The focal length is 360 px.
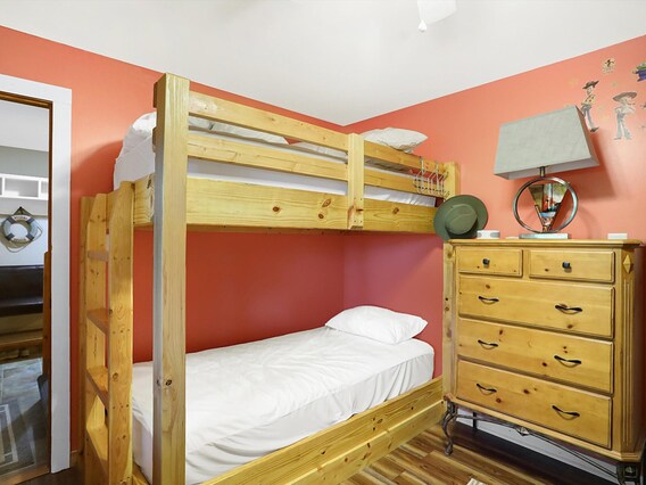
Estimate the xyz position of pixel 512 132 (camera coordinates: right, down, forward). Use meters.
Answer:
(1.04, -0.61, 2.03)

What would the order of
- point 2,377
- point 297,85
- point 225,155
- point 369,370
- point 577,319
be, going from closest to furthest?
point 225,155, point 577,319, point 369,370, point 297,85, point 2,377

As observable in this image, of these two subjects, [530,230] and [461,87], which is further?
[461,87]

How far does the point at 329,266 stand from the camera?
3316 millimetres

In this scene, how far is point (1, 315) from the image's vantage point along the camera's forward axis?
346 centimetres

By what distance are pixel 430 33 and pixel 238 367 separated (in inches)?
81.9

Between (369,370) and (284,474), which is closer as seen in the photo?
(284,474)

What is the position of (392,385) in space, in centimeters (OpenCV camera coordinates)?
(42, 86, 220)

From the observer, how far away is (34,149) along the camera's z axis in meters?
3.95

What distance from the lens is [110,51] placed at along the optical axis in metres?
2.02

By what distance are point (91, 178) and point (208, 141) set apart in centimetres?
115

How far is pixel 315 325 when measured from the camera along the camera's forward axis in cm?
321

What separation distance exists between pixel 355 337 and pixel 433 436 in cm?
79

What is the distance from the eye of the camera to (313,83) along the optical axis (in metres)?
2.50

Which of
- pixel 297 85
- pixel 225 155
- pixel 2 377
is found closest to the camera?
pixel 225 155

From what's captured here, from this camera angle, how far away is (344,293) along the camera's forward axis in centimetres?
342

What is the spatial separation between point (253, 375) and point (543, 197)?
192cm

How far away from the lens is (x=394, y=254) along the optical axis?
3.00 metres

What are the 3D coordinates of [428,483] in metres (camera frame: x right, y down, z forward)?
(0.54, 1.23, 1.87)

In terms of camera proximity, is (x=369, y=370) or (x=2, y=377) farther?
(x=2, y=377)

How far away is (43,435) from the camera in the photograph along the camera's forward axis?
7.33 feet

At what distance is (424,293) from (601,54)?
1.78 m

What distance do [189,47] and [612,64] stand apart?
234 cm
